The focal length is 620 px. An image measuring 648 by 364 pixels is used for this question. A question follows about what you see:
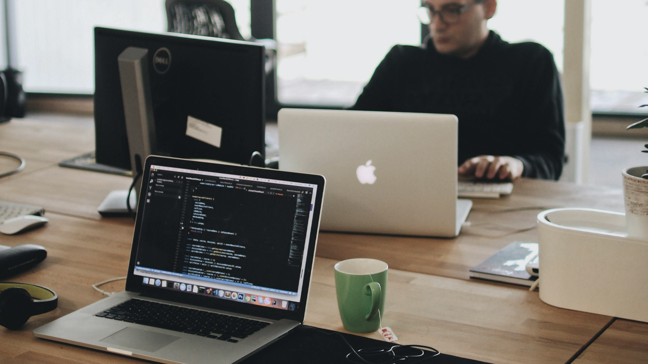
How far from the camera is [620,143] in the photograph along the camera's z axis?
16.1 feet

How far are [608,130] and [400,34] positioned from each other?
6.24 feet

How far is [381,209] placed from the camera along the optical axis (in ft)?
4.61

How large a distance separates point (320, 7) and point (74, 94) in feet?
9.08

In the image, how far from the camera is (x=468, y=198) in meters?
1.69

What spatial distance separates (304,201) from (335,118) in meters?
0.40

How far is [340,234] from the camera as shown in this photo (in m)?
1.46

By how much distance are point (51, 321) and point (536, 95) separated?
1.72 meters

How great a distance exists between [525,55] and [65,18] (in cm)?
517

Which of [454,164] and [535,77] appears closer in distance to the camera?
[454,164]

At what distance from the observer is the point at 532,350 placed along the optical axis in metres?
0.93

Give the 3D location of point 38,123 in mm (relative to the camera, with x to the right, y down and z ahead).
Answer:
(-1244, -254, 2684)

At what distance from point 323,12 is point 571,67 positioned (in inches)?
117

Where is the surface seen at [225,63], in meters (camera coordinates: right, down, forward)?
(-0.23, -0.28, 1.44)

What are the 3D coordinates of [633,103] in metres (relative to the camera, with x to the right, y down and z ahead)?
(2.51, -0.63, 4.99)

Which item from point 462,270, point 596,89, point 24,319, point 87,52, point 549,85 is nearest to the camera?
point 24,319

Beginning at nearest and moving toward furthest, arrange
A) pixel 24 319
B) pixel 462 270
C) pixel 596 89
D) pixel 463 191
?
1. pixel 24 319
2. pixel 462 270
3. pixel 463 191
4. pixel 596 89

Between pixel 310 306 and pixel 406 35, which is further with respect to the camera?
pixel 406 35

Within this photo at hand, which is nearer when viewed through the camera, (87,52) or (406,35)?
(406,35)

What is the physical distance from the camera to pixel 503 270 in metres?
1.21

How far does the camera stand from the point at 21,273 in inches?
49.2

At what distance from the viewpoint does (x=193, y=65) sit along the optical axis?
1.48 metres

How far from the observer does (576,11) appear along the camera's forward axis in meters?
2.65
